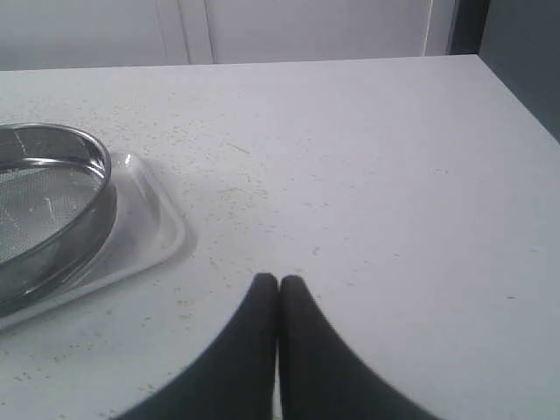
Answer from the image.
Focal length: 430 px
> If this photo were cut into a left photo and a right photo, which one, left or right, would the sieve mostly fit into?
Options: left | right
left
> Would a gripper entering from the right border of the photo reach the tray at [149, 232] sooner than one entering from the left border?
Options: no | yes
no
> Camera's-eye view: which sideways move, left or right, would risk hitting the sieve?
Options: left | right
left
